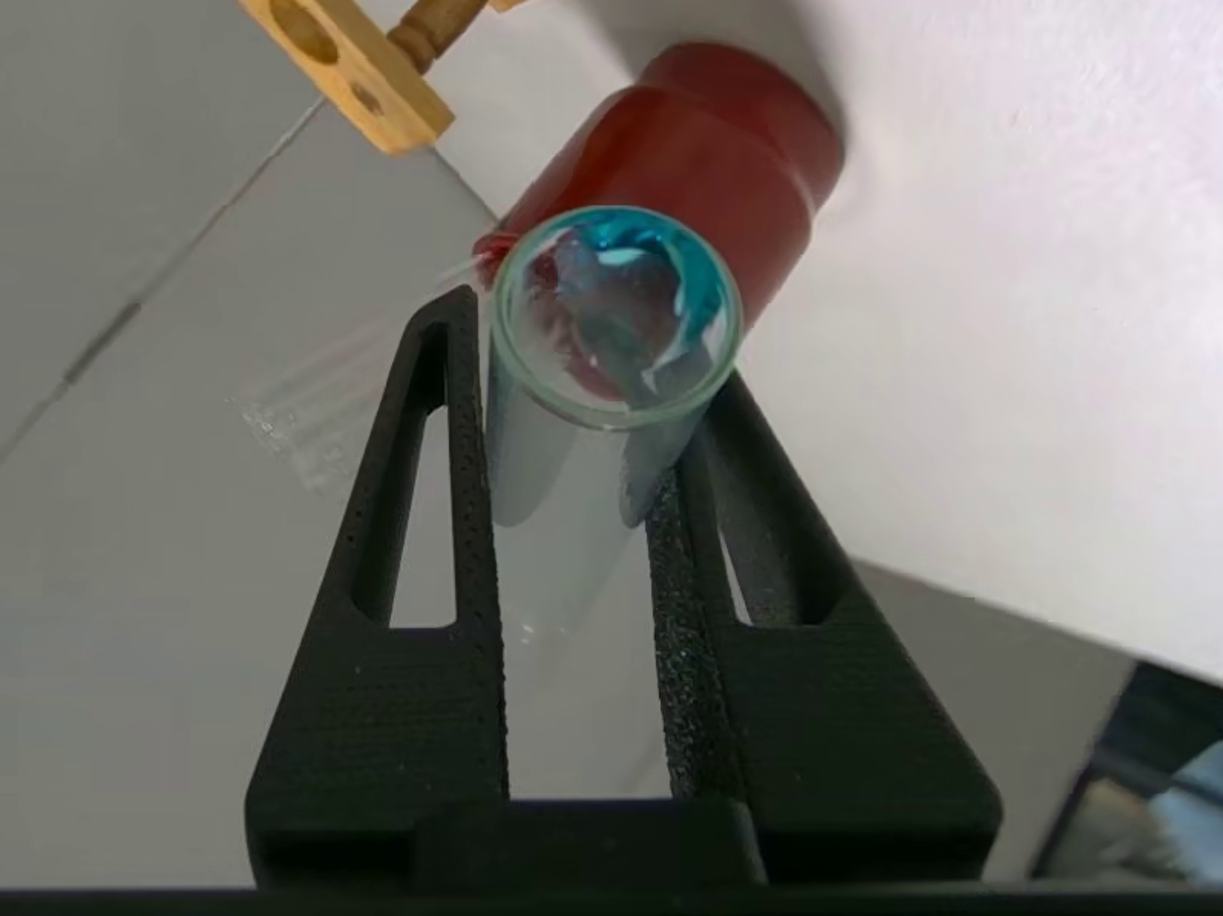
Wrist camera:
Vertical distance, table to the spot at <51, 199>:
5.7 in
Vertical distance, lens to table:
7.2 in
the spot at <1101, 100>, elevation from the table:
0.0 in
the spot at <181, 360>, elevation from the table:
6.3 in
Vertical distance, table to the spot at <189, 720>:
11.3 in
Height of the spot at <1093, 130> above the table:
0.0 in
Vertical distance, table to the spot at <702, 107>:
1.1 in
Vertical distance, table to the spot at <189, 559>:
9.0 in
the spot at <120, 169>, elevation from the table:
4.5 in
